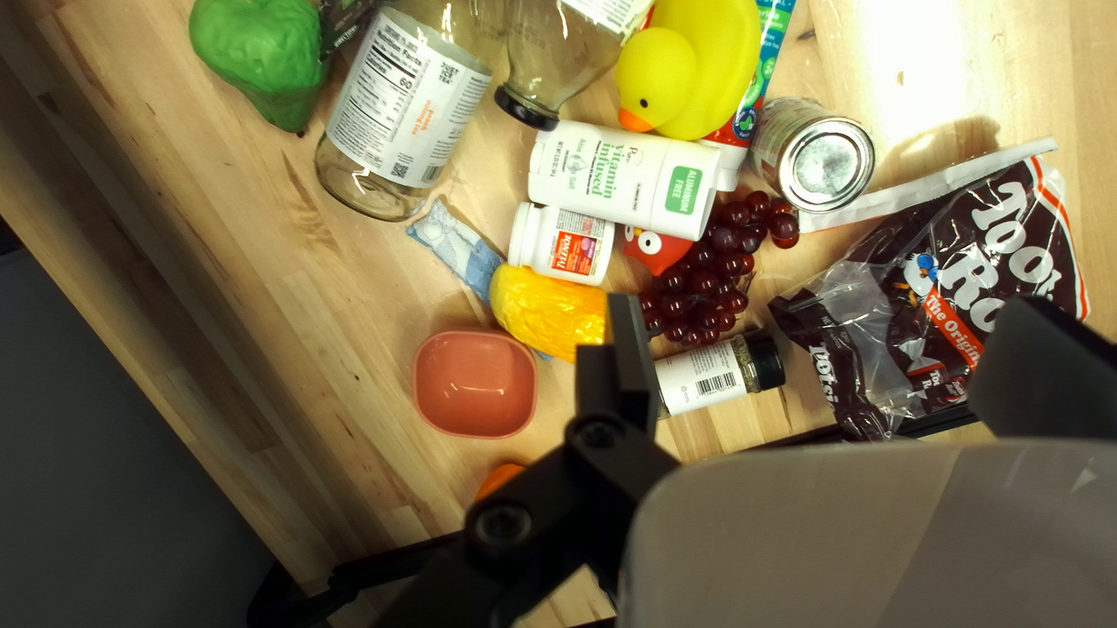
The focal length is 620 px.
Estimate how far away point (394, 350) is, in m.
0.495
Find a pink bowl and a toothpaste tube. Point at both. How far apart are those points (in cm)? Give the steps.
Pink bowl: at (475, 380), depth ≈ 48.9 cm
Toothpaste tube: at (730, 138), depth ≈ 37.7 cm
Gap across the image ≈ 23.3 cm
Depth gap = 48.9 - 37.7 = 11.2 cm
Total distance = √(gap across the image² + depth gap²) = √(23.3² + 11.2²) = 25.9 cm
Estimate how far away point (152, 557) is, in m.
0.520
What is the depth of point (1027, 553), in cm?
6.5
